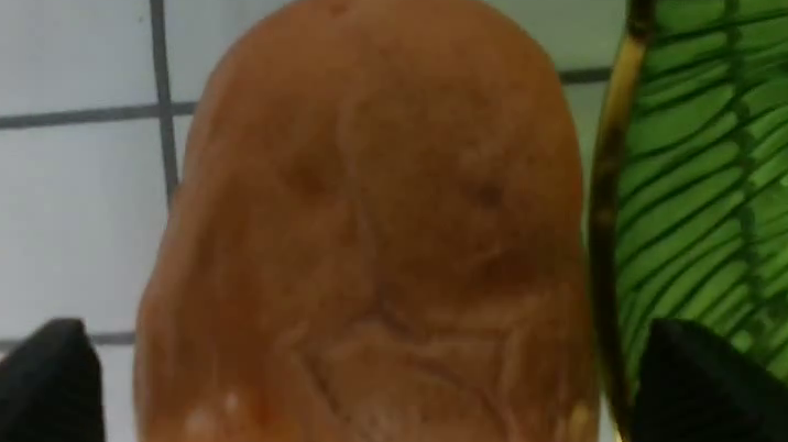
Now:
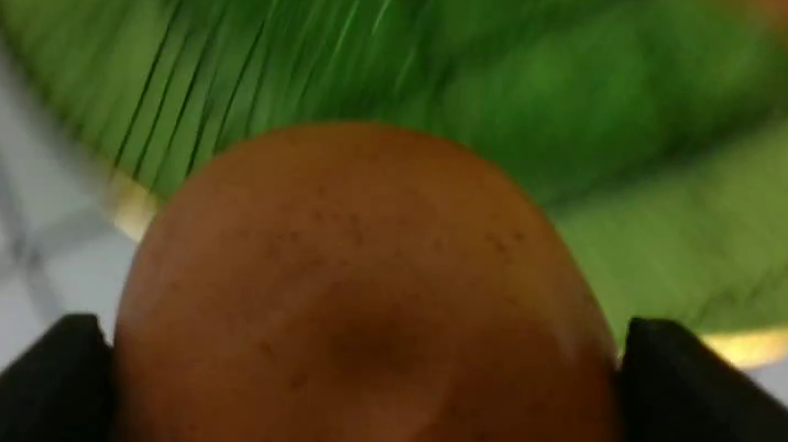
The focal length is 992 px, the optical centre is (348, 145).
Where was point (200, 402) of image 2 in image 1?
moved
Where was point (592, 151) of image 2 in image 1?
out of view
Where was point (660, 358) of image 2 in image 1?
on the gripper
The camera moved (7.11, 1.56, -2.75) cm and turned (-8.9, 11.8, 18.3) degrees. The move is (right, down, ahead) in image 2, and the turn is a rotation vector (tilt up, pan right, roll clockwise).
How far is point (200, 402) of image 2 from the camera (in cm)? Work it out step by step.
Match in image 1: it moved, so can't triangulate
Depth by eye: about 8.9 cm
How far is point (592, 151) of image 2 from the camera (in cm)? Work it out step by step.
Match in image 1: out of view, so can't triangulate
Depth by eye: about 21.7 cm
